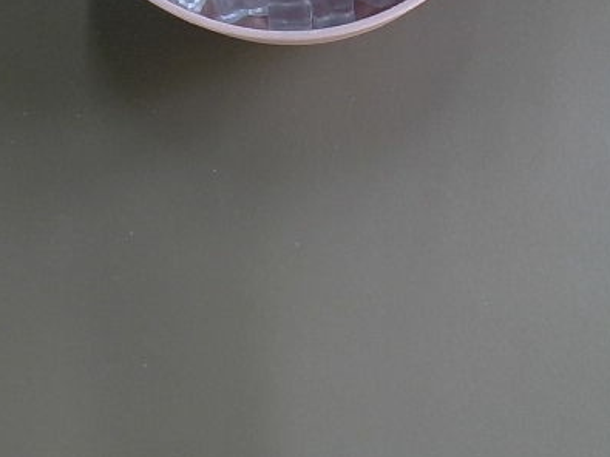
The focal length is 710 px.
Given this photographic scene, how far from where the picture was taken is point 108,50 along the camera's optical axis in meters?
0.378

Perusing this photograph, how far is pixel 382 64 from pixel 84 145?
160 mm

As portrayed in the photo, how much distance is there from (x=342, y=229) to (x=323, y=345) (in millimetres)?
61

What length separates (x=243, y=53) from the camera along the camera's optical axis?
37.5cm

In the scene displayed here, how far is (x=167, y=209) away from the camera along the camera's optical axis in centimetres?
37.7

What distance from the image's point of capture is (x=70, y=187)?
0.380 meters

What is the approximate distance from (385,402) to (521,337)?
7.9 cm

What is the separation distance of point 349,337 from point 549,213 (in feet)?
0.403

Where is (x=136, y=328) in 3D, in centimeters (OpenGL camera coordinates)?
(-8.7, -5.2, -37.8)

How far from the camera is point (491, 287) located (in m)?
0.368

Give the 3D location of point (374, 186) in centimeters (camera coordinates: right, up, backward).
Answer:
(3.6, 2.2, -37.1)

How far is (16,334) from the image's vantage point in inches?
15.03

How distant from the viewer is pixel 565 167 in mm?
366

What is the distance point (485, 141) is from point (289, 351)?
0.493 feet

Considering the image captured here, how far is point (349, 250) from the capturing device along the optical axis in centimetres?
37.2

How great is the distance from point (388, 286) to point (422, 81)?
0.109m

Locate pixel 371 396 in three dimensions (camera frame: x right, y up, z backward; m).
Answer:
(0.035, -0.088, -0.372)

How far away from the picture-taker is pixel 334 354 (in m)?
0.373
